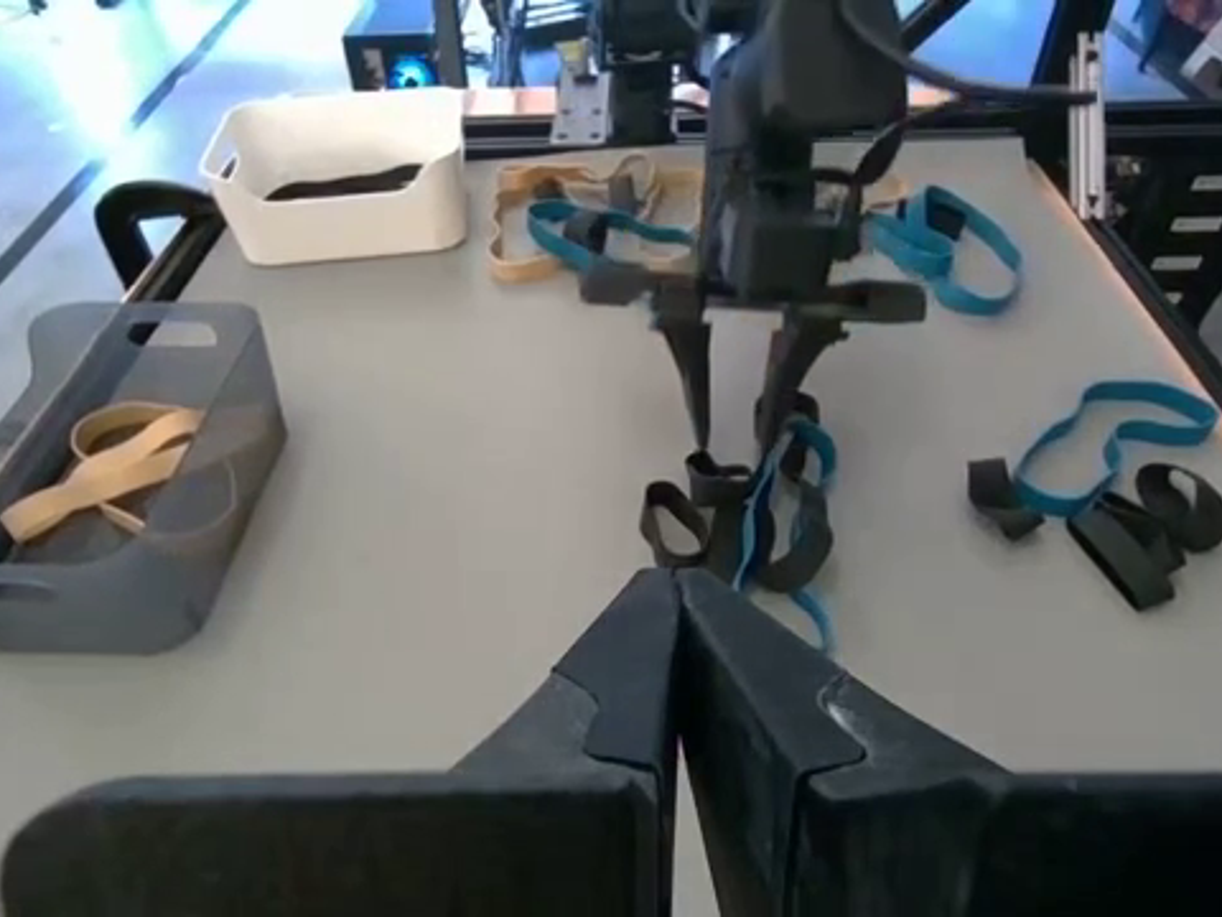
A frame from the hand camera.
(1) Is the white basket @ column 301, row 138 small enough across to fit a 29 cm opening?
Solution: Yep.
(2) How far does the dark grey basket @ column 92, row 589 sit from the white basket @ column 301, row 138? Reply in plain English.
Solution: Around 49.6 cm.
(3) Need the closer of the dark grey basket @ column 92, row 589 and the white basket @ column 301, row 138 to the camera. Reply in plain English.
Solution: The dark grey basket is nearer.
